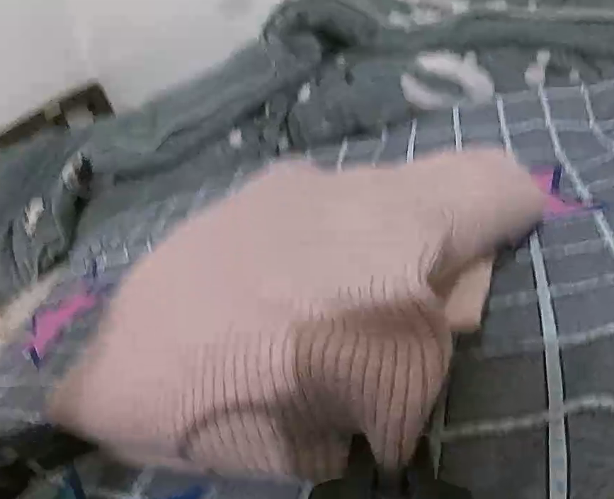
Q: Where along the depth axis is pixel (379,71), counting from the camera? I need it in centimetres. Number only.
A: 45.1
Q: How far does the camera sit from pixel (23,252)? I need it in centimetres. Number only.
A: 72.3
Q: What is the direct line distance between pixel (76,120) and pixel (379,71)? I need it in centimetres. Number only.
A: 103.9
